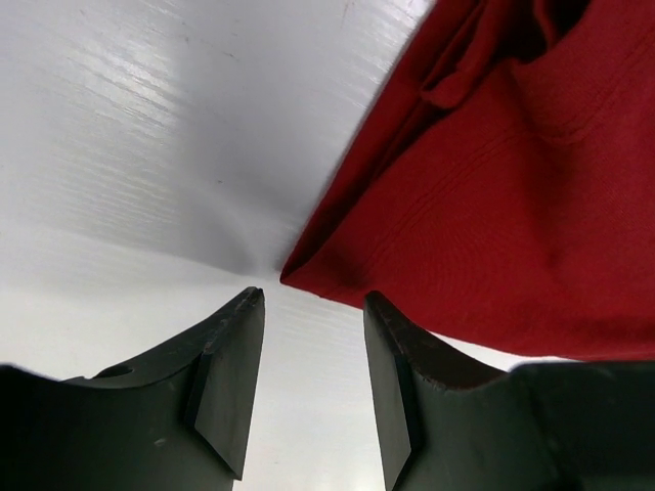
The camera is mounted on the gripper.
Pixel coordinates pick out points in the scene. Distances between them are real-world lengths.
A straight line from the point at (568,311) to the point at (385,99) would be 14.4 cm long.
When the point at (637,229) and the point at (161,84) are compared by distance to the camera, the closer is the point at (161,84).
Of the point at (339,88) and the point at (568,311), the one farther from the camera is the point at (568,311).
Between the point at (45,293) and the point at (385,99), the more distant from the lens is the point at (45,293).
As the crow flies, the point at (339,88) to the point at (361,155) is 2.3 cm.
